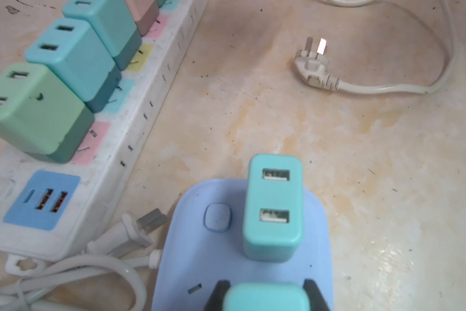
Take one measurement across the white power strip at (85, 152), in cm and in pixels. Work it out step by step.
Real size ~ 25.7 cm
Edge pixels: (3, 251), (201, 15)
Size in the image = sqrt((201 - 3)**2 + (251 - 15)**2) = 308 px
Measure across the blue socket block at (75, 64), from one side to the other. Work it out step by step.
Real size ~ 3.8 cm
Edge pixels: (63, 81), (97, 36)
Size in the image = sqrt((97 - 63)**2 + (81 - 36)**2) = 56 px
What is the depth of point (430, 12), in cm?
29.7
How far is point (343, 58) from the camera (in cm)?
25.5
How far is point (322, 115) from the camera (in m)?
0.220
